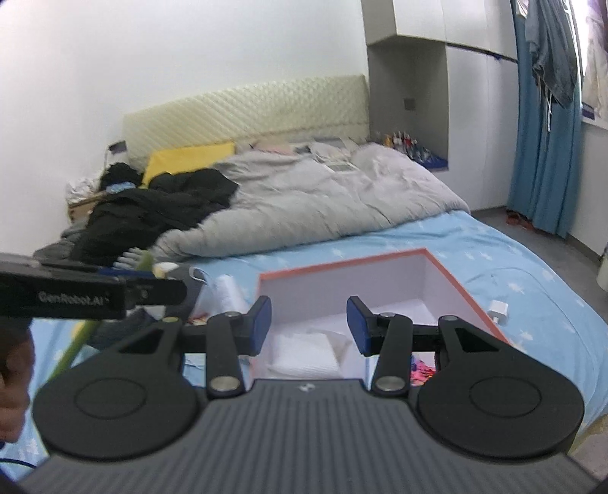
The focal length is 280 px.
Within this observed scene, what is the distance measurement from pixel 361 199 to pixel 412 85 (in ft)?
5.12

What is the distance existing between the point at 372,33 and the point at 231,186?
4.925 feet

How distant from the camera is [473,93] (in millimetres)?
1507

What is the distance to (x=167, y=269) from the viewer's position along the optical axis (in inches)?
20.70

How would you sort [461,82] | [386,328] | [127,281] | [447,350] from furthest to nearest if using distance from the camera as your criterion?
[461,82] > [127,281] > [386,328] > [447,350]

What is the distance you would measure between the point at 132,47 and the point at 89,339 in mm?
2148

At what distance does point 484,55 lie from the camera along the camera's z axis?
1.37m

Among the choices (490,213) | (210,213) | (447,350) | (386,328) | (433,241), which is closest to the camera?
(447,350)

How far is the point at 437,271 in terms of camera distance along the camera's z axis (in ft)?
1.46

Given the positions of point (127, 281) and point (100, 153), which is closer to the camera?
point (127, 281)

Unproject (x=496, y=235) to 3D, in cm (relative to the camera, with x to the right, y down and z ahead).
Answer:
(55.1, 0.4, 69.9)

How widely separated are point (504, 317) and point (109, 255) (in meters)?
0.94

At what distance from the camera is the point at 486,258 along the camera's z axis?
61.2 cm

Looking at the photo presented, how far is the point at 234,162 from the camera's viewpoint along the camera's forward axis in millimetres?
1123

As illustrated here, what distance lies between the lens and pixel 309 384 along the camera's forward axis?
0.06m

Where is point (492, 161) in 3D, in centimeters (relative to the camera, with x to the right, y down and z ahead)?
(138.6, -55.1, 176.1)

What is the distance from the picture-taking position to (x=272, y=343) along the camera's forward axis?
46.3cm

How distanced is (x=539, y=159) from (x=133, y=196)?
2463 mm

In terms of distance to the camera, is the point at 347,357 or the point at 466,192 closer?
the point at 347,357

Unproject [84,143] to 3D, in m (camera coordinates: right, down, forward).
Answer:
(-1.781, -0.718, 1.623)

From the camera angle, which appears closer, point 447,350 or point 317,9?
point 447,350

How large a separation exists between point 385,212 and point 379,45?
1.54 m

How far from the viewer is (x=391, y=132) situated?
1.99m
